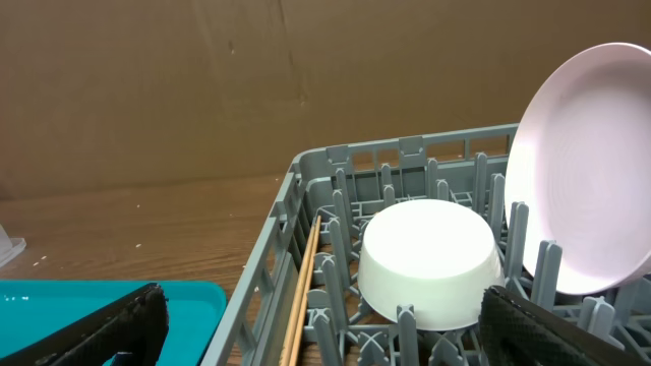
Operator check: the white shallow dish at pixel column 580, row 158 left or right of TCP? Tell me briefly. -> Right.
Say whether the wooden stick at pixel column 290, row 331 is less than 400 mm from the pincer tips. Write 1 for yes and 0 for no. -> 1
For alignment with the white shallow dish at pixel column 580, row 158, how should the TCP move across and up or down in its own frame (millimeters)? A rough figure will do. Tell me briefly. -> Go 205 mm right and 20 mm down.
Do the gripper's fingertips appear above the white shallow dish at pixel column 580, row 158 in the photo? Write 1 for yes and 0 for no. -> 0.
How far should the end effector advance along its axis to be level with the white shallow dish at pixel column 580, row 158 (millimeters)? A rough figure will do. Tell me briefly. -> About 176 mm along the axis.
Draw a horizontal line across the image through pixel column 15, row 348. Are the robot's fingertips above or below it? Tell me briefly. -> In the image, the robot's fingertips are above pixel column 15, row 348.
